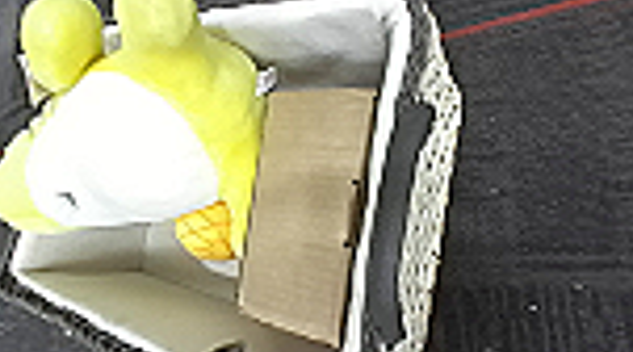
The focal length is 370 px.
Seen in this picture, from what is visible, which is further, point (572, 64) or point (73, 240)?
point (73, 240)

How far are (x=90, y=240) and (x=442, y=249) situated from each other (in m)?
0.40

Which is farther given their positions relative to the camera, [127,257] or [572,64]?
[127,257]

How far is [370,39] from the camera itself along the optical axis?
26.2 cm

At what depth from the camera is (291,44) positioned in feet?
0.96

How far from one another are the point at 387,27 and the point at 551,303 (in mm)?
260

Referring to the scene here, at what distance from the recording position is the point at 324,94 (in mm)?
251

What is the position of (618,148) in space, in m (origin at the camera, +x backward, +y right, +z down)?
(-0.308, 0.246, -0.022)

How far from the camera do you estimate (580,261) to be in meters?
0.30

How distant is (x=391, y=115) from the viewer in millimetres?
207

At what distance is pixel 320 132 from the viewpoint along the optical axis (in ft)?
0.81

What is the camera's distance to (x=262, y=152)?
267 millimetres

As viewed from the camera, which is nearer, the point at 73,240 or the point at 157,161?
the point at 157,161

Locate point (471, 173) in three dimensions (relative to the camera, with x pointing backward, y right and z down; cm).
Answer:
(-35.2, 14.6, -0.2)

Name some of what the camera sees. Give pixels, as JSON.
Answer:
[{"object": "basket", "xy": [429, 144]}]

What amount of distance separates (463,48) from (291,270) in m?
0.29

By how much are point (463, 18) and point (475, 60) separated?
4.9cm

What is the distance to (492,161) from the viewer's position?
34.7cm
